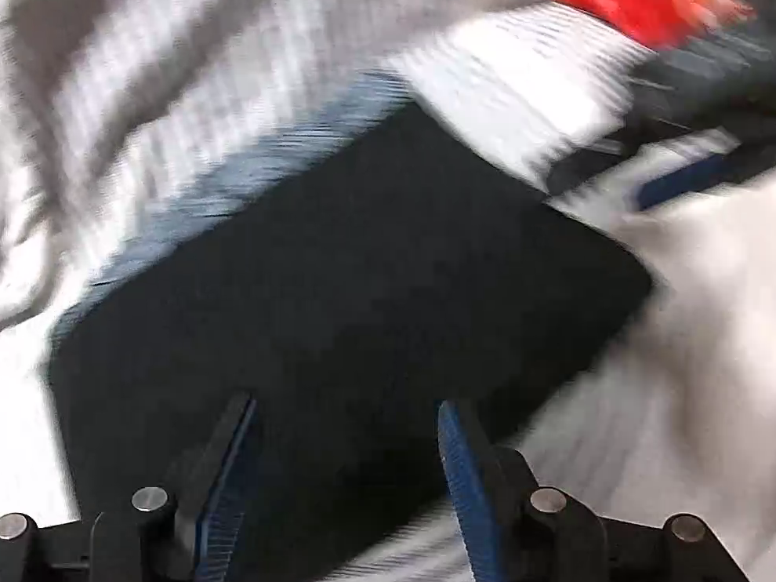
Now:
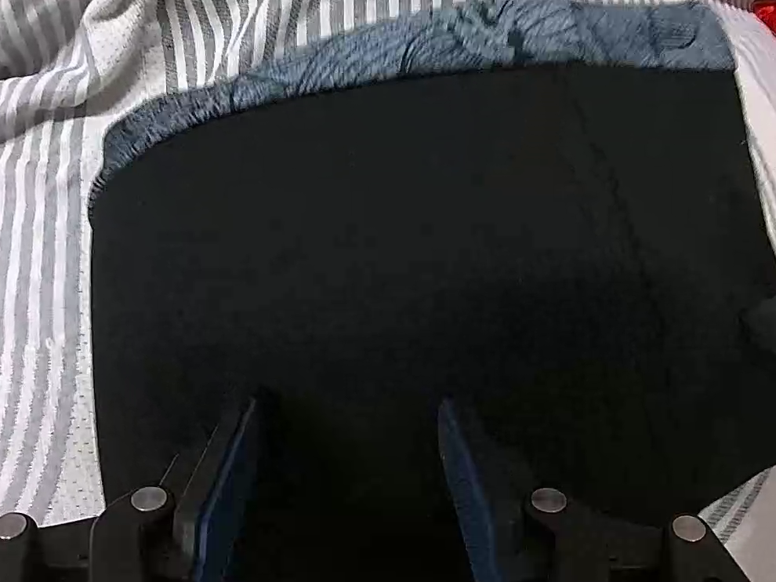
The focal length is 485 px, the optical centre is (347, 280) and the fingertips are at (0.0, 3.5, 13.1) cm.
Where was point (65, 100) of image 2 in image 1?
[17, 307]
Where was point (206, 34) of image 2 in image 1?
[91, 233]
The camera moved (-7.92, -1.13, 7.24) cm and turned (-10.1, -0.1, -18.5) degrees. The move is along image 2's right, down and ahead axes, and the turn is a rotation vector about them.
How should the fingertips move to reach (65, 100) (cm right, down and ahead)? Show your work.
Match in image 1: (17, 307)
Lens distortion: too large to triangulate
Estimated depth ≈ 22.6 cm
Right of the camera ≈ -15.9 cm
Down from the camera ≈ -10.1 cm
Offset = (right, down, depth) - fingertips = (-15.9, -10.1, 22.6) - (0.0, 3.5, 13.1) = (-15.9, -13.6, 9.5) cm
Is that point where the fingertips would close? no
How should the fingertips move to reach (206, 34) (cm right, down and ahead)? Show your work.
Match in image 1: (91, 233)
Lens distortion: too large to triangulate
Estimated depth ≈ 23.9 cm
Right of the camera ≈ -7.9 cm
Down from the camera ≈ -13.8 cm
Offset = (right, down, depth) - fingertips = (-7.9, -13.8, 23.9) - (0.0, 3.5, 13.1) = (-7.9, -17.3, 10.8) cm
Is that point where the fingertips would close? no
